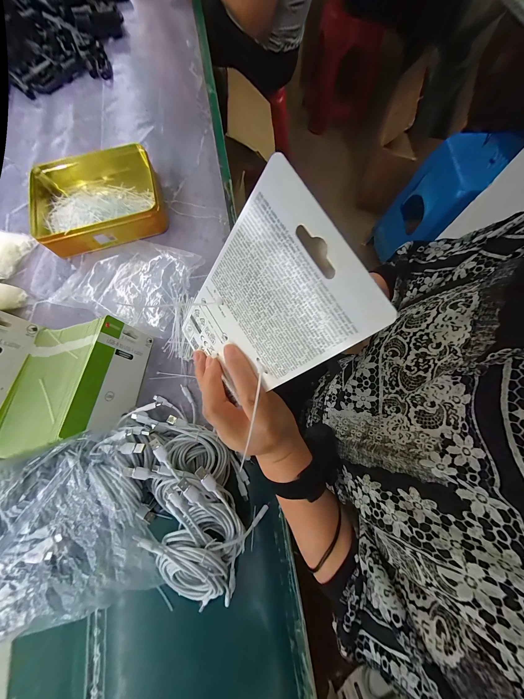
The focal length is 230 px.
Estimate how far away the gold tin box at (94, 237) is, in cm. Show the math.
Edges: (29, 219), (160, 186)
Real size ≈ 29.6 cm
Apparent size = √((160 - 29)² + (219 - 186)²) = 135 px
Depth = focal length × real size / apparent size = 230 × 29.6 / 135 = 50.4 cm
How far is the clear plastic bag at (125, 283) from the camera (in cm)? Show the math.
Edges: (49, 301), (200, 257)
Real size ≈ 31.4 cm
Apparent size = √((200 - 49)² + (301 - 257)²) = 157 px
Depth = focal length × real size / apparent size = 230 × 31.4 / 157 = 46.0 cm
